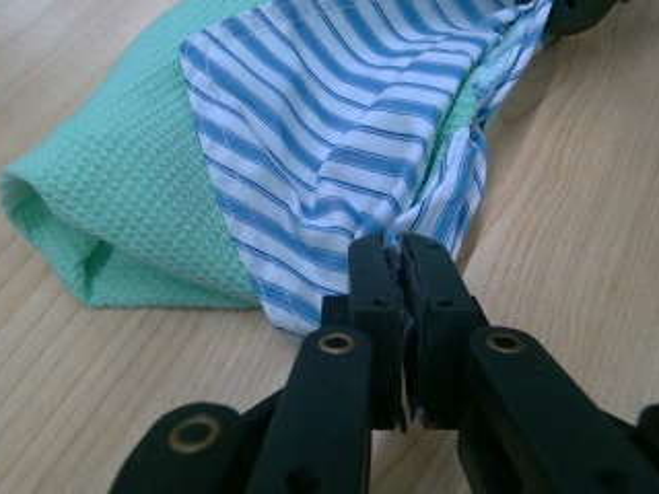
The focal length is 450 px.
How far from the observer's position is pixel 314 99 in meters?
0.135

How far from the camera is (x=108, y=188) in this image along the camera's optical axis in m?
0.122

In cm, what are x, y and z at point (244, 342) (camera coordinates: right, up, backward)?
(-2.3, -2.6, -12.4)

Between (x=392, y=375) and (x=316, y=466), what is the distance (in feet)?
0.100

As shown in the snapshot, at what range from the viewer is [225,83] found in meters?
0.134

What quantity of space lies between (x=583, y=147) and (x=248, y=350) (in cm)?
11.7

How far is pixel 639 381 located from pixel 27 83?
23.5 cm

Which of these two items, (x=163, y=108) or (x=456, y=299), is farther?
(x=163, y=108)

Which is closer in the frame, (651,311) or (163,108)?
(651,311)

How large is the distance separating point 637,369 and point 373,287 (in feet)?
0.244

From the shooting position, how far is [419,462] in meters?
0.105

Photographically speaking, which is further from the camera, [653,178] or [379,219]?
[653,178]

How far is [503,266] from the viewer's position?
4.81 inches

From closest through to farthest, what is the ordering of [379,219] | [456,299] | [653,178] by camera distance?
1. [456,299]
2. [379,219]
3. [653,178]

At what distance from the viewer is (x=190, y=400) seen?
119mm

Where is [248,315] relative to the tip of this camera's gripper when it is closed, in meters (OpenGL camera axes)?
(-0.037, -0.012, -0.014)

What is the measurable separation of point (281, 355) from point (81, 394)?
0.187ft

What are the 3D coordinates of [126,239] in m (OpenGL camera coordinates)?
(-0.054, 0.002, -0.122)

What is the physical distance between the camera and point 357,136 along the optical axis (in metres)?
0.121

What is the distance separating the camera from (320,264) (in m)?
0.107

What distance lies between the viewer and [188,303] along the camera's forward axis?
12.9cm

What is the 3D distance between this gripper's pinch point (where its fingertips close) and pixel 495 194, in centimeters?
4.6

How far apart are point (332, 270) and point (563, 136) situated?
3.47 inches

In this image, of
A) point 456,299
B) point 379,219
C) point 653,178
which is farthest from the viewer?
point 653,178

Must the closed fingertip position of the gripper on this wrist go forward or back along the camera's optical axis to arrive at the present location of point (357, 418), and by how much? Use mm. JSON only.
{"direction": "back", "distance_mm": 57}

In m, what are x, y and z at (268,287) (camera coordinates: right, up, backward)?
(-0.014, -0.009, -0.102)

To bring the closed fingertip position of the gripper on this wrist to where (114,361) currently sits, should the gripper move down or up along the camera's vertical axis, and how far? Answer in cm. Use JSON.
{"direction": "down", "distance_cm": 2.5}
